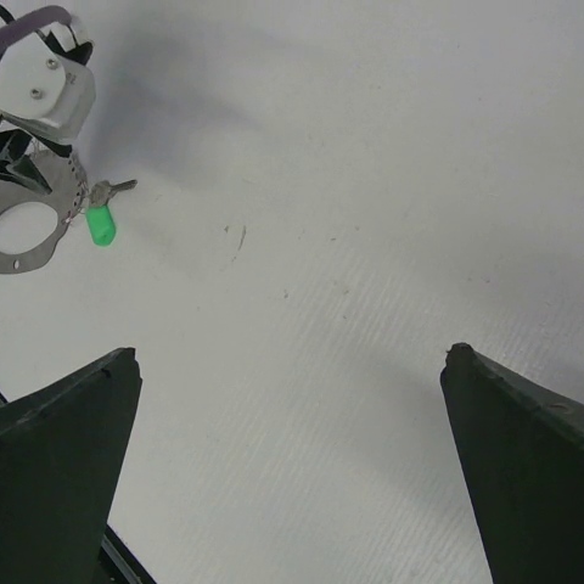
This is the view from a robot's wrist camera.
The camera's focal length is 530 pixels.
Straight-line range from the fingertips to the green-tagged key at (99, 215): 35.6 centimeters.
